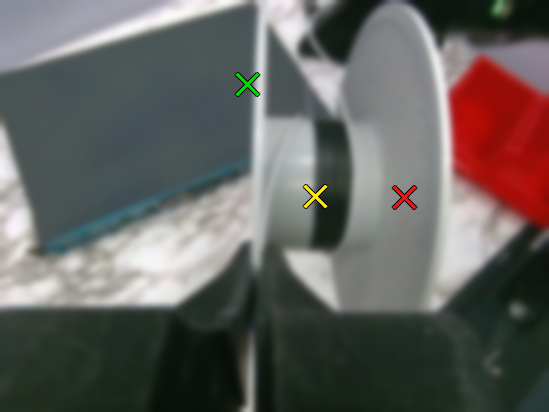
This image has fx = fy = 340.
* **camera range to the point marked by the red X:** 0.142 m
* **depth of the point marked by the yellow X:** 0.170 m
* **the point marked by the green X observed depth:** 0.533 m
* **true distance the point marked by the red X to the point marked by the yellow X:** 0.044 m
